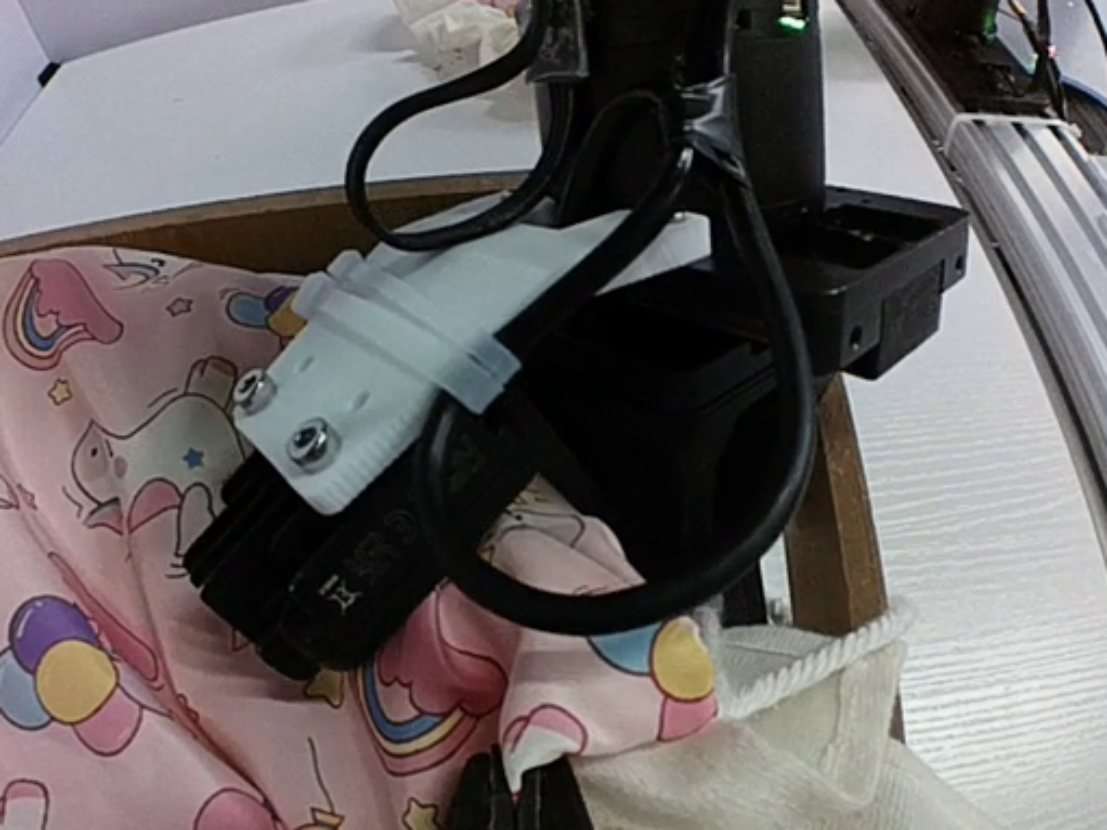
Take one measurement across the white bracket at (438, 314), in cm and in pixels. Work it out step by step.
True size ≈ 5.2 cm
Endpoints: (254, 444), (563, 228)
Size in the image = √((563 − 254)² + (444 − 228)²) = 377 px
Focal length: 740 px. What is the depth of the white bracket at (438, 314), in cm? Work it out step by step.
Depth = focal length × true size ÷ size in the image = 740 × 5.2 ÷ 377 = 10.2 cm
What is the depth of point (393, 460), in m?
0.092
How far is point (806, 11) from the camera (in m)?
0.109
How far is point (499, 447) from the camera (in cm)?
9.9
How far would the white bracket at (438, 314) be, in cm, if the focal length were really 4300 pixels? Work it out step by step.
Depth = focal length × true size ÷ size in the image = 4300 × 5.2 ÷ 377 = 59.3 cm
